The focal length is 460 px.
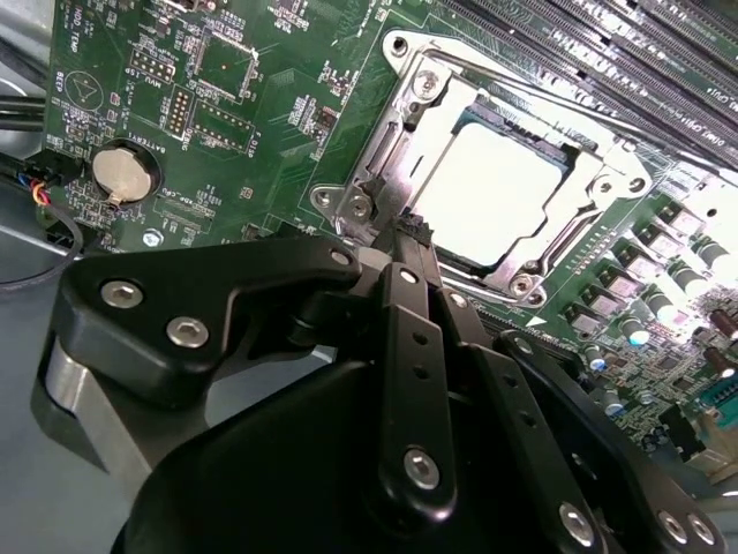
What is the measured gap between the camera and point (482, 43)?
13.3 centimetres

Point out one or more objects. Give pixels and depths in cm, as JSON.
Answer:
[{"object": "coin battery", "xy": [121, 173], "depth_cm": 15.6}, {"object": "cpu cover", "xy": [437, 110], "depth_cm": 13.9}, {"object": "silver lever bar", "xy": [521, 79], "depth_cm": 13.8}]

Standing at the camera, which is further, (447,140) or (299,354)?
(447,140)

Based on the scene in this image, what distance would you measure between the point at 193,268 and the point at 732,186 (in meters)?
0.176

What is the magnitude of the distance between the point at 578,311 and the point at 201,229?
15.2cm

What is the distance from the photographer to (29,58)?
15.9cm

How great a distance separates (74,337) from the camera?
0.068 metres

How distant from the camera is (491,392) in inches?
3.48

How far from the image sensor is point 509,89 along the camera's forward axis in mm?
139

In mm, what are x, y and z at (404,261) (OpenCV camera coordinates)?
(10, -4, 131)

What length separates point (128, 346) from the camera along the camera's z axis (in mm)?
66

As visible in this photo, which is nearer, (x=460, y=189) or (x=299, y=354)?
(x=299, y=354)

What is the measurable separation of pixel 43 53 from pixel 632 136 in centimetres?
20.2

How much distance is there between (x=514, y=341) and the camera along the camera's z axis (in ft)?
0.396

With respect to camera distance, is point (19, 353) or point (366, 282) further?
point (19, 353)

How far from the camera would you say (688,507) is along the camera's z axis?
8.6 cm

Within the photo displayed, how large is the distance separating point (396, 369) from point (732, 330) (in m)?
0.169

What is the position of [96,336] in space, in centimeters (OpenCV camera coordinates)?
(-4.0, 0.9, 6.7)
